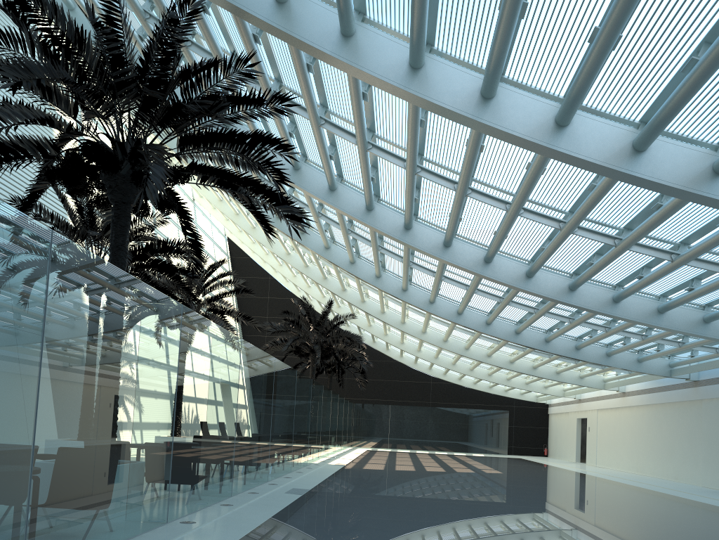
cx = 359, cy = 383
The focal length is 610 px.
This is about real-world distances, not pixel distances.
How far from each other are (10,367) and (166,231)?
81.9ft

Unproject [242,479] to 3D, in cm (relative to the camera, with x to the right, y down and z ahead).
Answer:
(-206, 168, 1081)

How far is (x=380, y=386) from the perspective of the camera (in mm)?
38257

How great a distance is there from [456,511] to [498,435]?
2701 cm

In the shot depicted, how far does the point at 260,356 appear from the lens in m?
11.8

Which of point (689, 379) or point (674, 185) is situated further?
point (689, 379)

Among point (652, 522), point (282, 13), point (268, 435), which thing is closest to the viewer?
point (282, 13)

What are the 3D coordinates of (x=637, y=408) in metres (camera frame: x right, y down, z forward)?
(10.75, 0.96, 23.70)

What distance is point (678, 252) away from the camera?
10.2 metres

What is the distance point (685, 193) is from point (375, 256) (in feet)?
35.2

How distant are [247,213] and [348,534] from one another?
20.0 metres

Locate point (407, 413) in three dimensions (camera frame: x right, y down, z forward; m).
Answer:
(2.88, 1.78, 36.72)

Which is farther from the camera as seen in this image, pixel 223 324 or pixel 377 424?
pixel 377 424

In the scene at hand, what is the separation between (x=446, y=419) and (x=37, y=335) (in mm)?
32982

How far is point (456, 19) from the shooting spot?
6.90 meters

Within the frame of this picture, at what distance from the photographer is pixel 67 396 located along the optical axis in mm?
4988

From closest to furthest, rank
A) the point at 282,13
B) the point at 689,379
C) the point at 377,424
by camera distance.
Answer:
the point at 282,13, the point at 689,379, the point at 377,424

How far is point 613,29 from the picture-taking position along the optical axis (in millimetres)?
5559

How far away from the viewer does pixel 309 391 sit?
1845 centimetres

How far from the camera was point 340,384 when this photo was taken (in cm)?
3711

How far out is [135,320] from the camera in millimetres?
6194

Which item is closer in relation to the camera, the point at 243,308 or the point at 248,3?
the point at 248,3

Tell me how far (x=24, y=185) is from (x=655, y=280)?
15.7 meters
